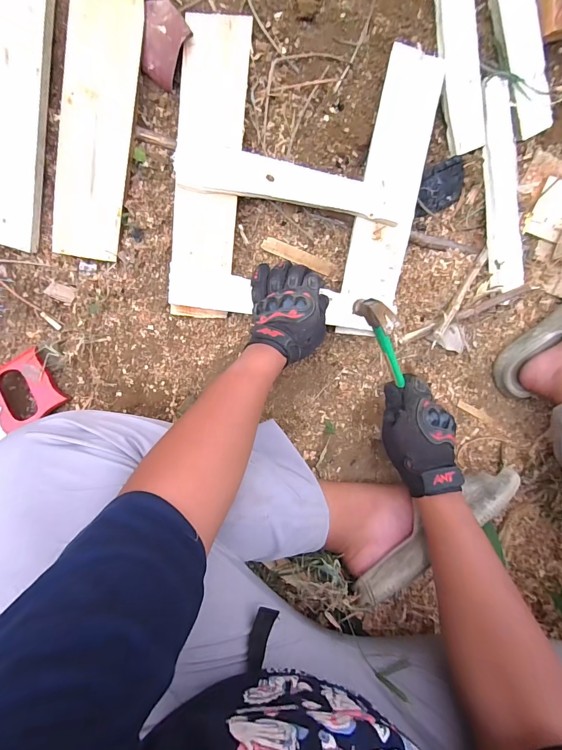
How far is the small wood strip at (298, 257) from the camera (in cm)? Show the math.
Endpoints: (262, 241), (334, 272)
True size: about 12.7 cm
Size in the image = sqrt((334 - 262)^2 + (272 - 241)^2) = 78 px
Focal length: about 350 px
Distance from the camera = focal length * true size / size in the image = 350 * 12.7 / 78 = 57.0 cm
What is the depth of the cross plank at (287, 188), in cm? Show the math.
Endpoints: (174, 162), (392, 203)
True size: about 32.1 cm
Size in the image = sqrt((392 - 174)^2 + (203 - 162)^2) = 222 px
Distance from the camera = focal length * true size / size in the image = 350 * 32.1 / 222 = 50.6 cm
